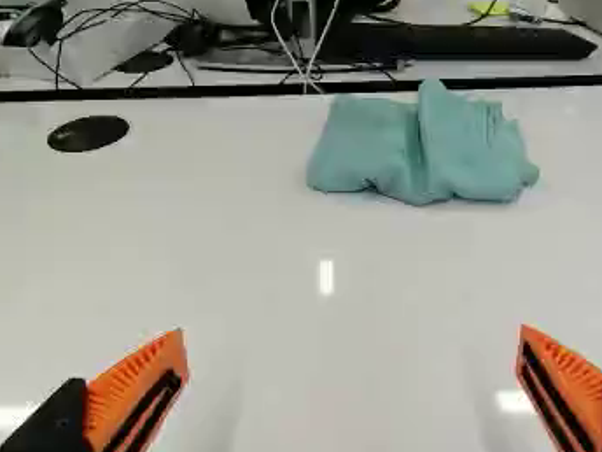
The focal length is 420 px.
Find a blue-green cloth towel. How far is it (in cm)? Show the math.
Location: (445, 146)
Edges: (319, 142), (522, 142)
Span in the image = 522 - 319 = 203 px
Physical span ~ 22.6 cm
Depth = focal length * physical span / span in the image = 420 * 22.6 / 203 = 46.8 cm
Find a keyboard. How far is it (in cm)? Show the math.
Location: (356, 41)
Edges: (324, 42), (592, 42)
Span in the image = 592 - 324 = 268 px
Physical span ~ 43.4 cm
Depth = focal length * physical span / span in the image = 420 * 43.4 / 268 = 68.0 cm
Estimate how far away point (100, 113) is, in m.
0.542
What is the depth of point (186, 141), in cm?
49.0
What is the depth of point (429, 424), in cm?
23.5
